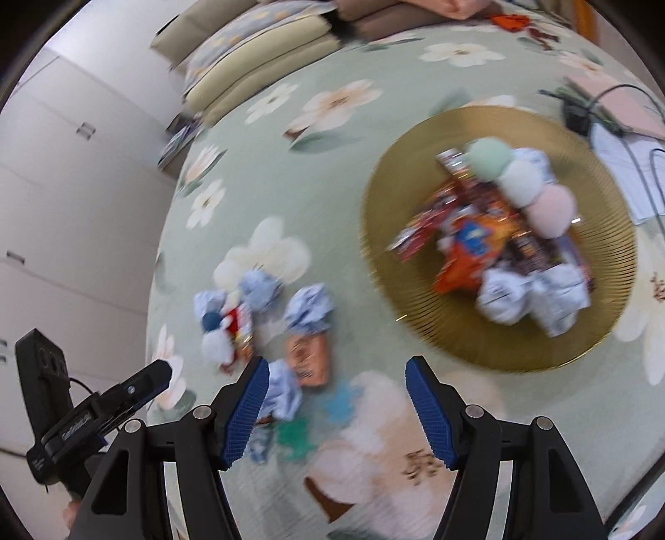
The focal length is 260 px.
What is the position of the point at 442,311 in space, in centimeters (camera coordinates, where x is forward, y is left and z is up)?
(21.5, -9.5, -1.5)

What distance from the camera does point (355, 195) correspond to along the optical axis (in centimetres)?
33.2

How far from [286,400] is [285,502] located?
161 mm

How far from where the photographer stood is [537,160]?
0.521 ft

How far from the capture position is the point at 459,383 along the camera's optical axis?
8.37 inches

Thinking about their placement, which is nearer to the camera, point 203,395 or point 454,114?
point 454,114

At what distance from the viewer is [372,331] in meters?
0.27

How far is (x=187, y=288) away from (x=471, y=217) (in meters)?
0.49

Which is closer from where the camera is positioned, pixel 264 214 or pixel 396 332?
pixel 396 332

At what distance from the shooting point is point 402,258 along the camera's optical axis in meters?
0.24

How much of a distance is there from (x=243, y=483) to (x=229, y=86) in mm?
1145

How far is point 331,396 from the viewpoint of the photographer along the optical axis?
0.873 feet

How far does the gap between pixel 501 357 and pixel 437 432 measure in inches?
4.81

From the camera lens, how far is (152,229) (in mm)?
1186

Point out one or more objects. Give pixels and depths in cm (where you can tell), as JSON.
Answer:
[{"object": "gold ribbed plate", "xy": [603, 328]}, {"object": "three-ball plush", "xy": [520, 187], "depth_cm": 16.3}, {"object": "small orange packet", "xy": [308, 357], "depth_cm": 26.9}]

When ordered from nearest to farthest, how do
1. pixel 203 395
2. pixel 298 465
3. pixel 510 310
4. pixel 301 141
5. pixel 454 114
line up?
pixel 510 310
pixel 454 114
pixel 298 465
pixel 203 395
pixel 301 141

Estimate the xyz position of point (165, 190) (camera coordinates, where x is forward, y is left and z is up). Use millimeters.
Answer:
(1296, 1100, 679)

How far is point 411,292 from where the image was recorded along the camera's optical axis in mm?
223
